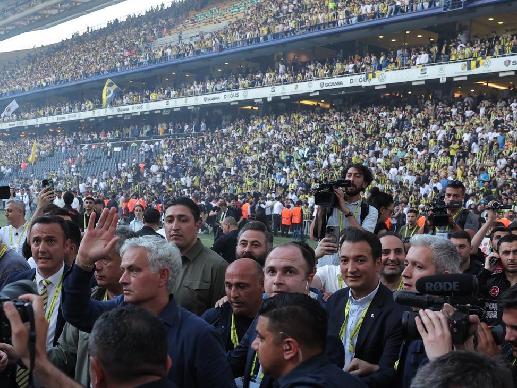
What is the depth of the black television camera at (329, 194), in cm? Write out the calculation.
Edges: (318, 185), (352, 185)
True span: about 30.2 cm
Apparent span = 352 - 318 = 34 px
Focal length: about 660 px
Distance = focal length * true span / apparent span = 660 * 30.2 / 34 = 586.2 cm
